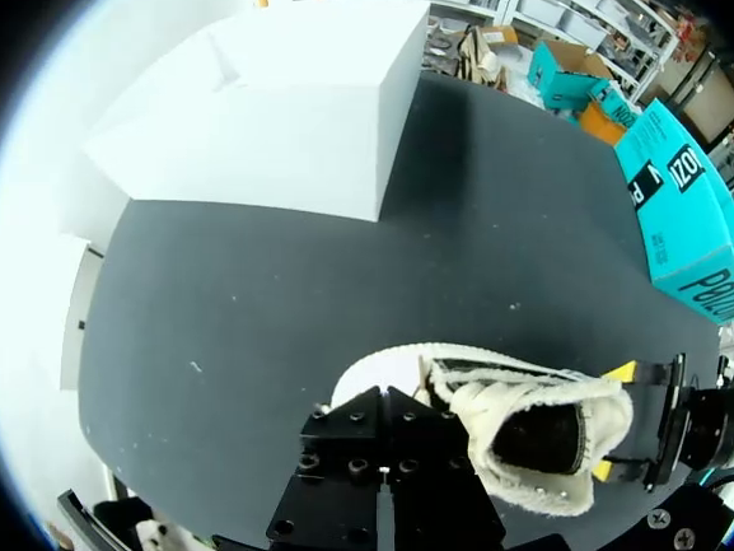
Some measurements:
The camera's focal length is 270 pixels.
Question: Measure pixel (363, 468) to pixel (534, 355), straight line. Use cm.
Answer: 20.4

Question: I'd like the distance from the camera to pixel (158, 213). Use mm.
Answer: 260

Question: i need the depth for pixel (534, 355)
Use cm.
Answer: 19.7

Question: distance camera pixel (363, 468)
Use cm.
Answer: 6.1

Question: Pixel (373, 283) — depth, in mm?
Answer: 223

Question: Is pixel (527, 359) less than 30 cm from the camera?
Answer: yep

